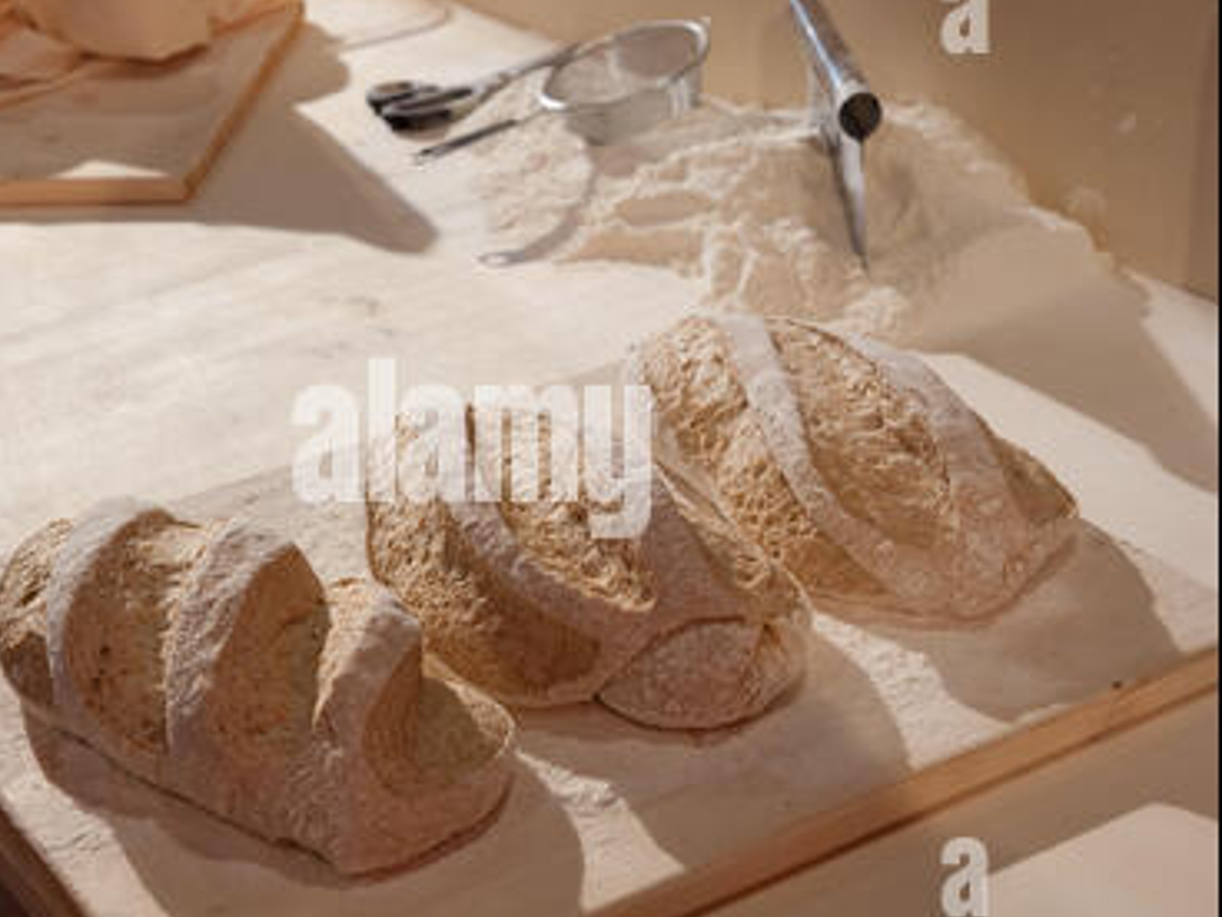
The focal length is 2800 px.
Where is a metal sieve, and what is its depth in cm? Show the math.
Pixel: (615, 84)
Opposite edges: (420, 161), (708, 44)
Size in the image = √((708 − 420)² + (161 − 44)²) = 311 px
Physical size ≈ 19.2 cm
Depth = focal length × physical size / size in the image = 2800 × 19.2 / 311 = 172.9 cm
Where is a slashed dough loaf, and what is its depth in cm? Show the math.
Pixel: (247, 682)
Opposite edges: (8, 569), (493, 802)
Size in the image = √((493 − 8)² + (802 − 569)²) = 538 px
Physical size ≈ 22.7 cm
Depth = focal length × physical size / size in the image = 2800 × 22.7 / 538 = 118.1 cm
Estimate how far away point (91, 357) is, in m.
1.606
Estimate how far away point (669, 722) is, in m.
1.217
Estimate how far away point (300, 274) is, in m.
1.712
